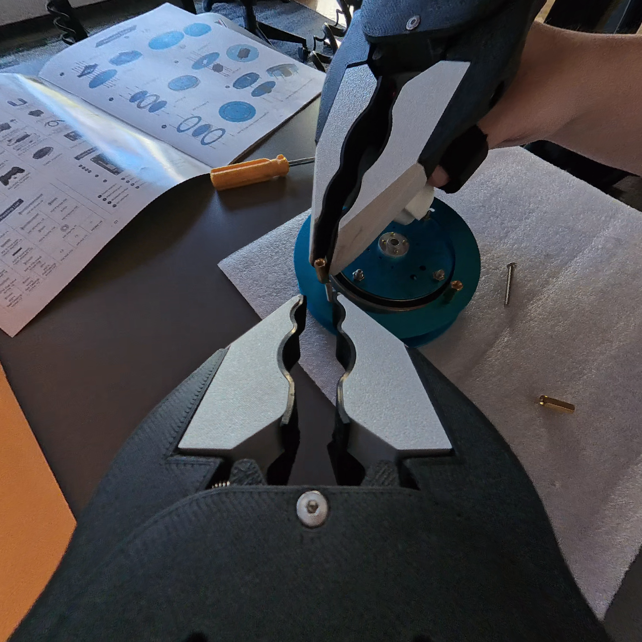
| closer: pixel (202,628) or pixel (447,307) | pixel (202,628) |
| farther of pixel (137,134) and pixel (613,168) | pixel (613,168) |
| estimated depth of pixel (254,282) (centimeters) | 20 |
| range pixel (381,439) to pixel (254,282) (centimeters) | 16 |
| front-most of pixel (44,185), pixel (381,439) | pixel (381,439) |
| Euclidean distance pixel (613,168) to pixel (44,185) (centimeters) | 111 |
